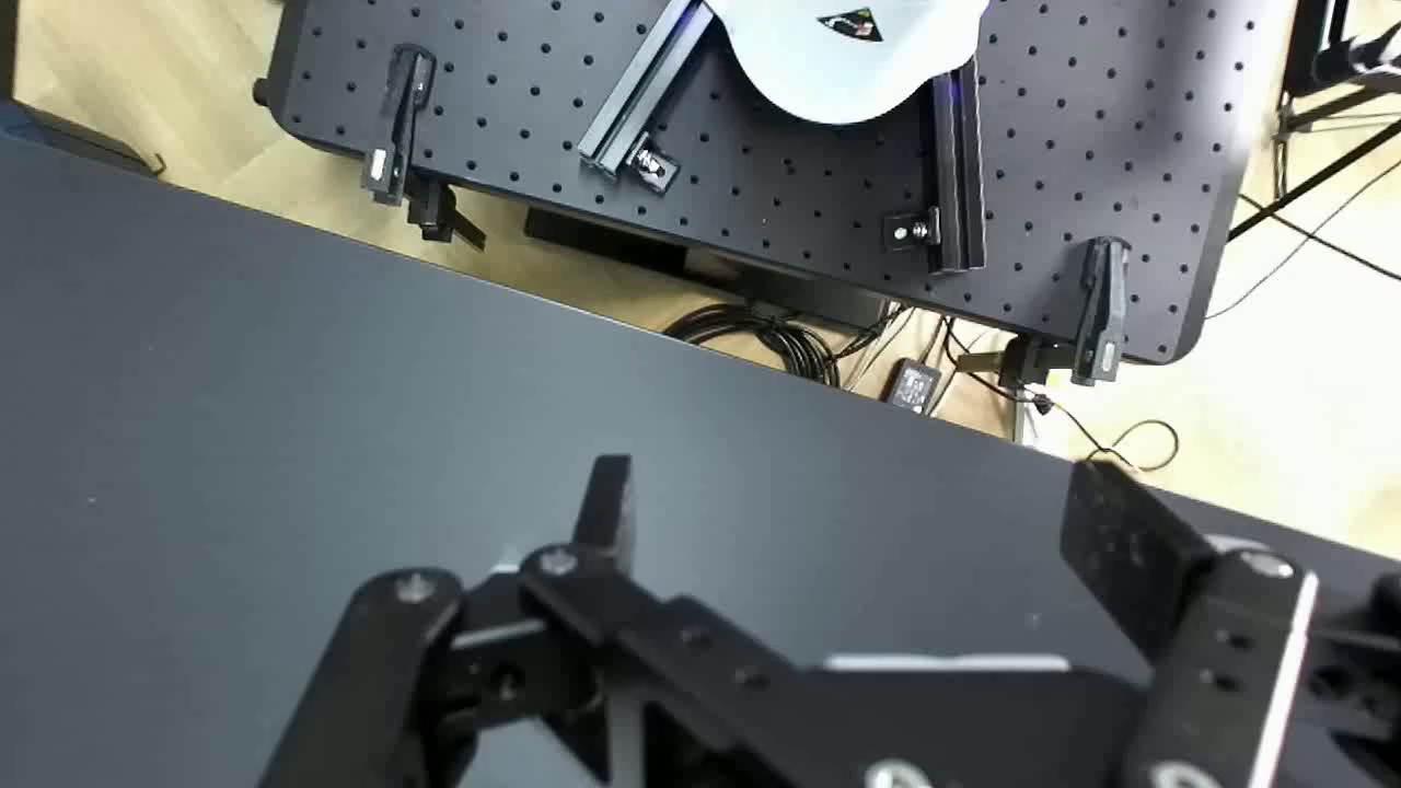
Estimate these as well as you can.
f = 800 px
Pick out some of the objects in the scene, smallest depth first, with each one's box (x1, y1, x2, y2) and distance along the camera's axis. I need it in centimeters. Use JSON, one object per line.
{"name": "black clamp", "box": [362, 45, 486, 250], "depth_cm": 56.5}
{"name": "black clamp", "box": [958, 236, 1132, 390], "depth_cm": 57.7}
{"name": "black clamp", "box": [882, 206, 941, 252], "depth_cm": 58.1}
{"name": "black perforated metal board", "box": [267, 0, 1287, 361], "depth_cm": 58.4}
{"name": "black power adapter", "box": [881, 358, 940, 415], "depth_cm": 132.9}

